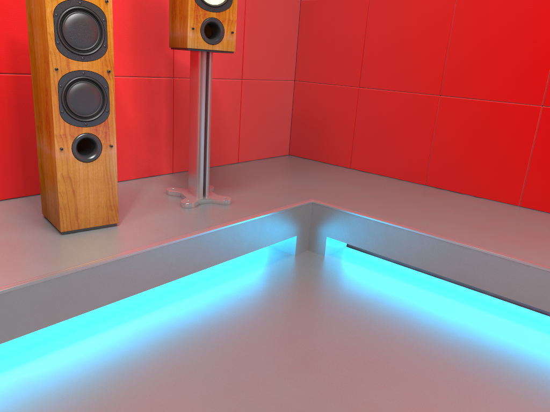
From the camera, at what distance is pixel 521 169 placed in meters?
2.36

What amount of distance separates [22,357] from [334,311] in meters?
1.02

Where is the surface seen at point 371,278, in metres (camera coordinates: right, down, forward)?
(0.42, 0.31, 2.06)

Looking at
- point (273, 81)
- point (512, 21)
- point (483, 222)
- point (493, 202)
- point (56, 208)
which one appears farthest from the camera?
point (273, 81)

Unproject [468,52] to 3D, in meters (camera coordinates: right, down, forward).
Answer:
(0.98, -0.78, 2.43)

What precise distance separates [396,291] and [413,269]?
27 centimetres

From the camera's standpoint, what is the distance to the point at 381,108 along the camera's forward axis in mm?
2796

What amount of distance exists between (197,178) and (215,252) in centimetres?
40

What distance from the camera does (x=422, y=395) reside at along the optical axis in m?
1.34

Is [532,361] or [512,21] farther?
[512,21]

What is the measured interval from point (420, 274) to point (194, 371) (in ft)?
3.85

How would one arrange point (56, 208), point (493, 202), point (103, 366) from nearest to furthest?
point (103, 366)
point (56, 208)
point (493, 202)

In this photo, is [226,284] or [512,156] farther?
[512,156]

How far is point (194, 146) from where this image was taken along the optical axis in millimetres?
2053

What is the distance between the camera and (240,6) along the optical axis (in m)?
2.66

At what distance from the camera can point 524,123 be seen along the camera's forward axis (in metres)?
2.32

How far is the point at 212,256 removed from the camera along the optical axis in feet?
5.95

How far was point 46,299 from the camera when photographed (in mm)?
1337

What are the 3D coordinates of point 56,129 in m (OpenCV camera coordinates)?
(-0.70, -0.24, 1.52)

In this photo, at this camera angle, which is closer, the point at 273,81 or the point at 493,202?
the point at 493,202

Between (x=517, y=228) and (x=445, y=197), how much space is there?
0.48 meters

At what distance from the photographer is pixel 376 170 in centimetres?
289

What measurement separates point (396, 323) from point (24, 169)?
1604 millimetres
